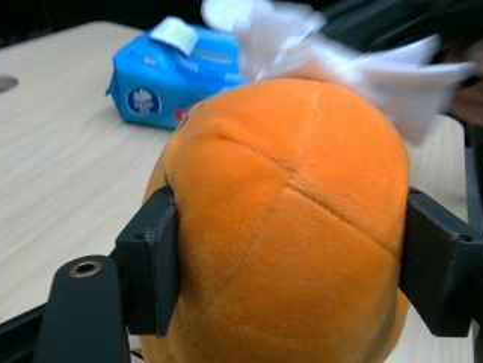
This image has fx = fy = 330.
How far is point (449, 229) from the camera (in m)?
0.071
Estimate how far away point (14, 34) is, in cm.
156.9
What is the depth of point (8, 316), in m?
0.187
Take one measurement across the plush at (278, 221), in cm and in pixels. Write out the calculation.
Actual size ≈ 5.6 cm
Edges: (180, 220), (403, 223)
Apparent size = √((403 − 180)² + (223 − 220)²) = 223 px
